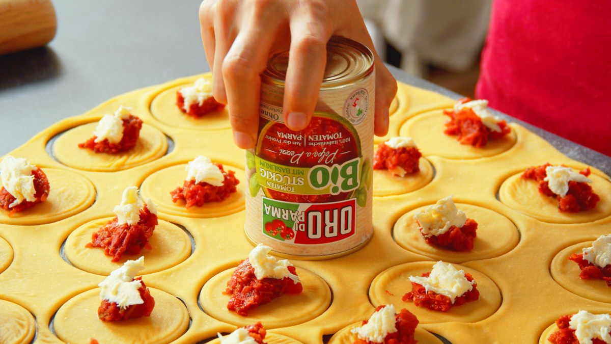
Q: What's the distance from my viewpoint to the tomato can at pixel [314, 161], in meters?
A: 0.663 m
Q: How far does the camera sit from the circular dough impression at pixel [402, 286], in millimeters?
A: 686 mm
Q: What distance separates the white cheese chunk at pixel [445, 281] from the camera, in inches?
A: 26.2 in
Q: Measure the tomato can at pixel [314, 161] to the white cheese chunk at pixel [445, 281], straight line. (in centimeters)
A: 10.8 cm
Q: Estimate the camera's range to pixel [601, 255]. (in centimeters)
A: 69.0 cm
